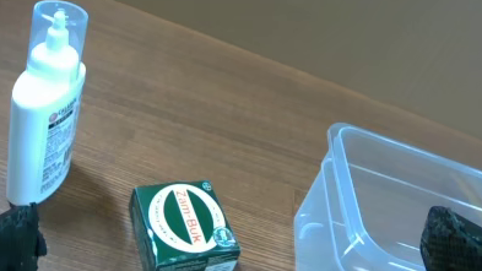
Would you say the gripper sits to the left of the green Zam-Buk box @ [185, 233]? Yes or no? no
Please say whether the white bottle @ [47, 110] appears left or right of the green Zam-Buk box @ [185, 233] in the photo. left
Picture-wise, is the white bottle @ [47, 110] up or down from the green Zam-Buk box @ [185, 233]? up
